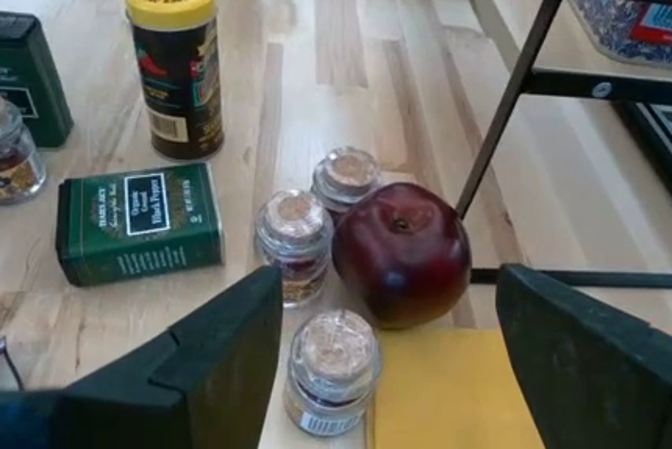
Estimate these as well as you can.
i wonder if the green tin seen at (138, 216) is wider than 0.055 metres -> yes
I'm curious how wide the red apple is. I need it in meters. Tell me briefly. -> roughly 0.061 metres
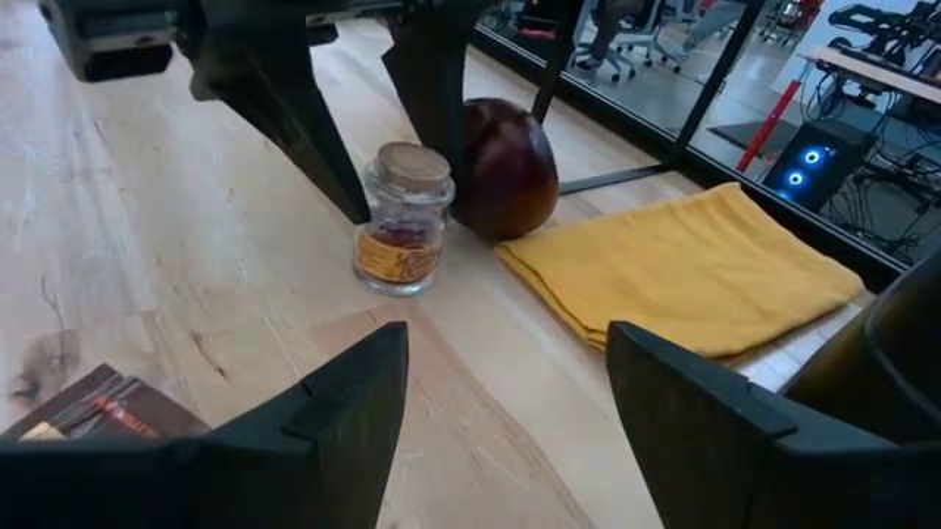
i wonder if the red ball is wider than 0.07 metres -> no
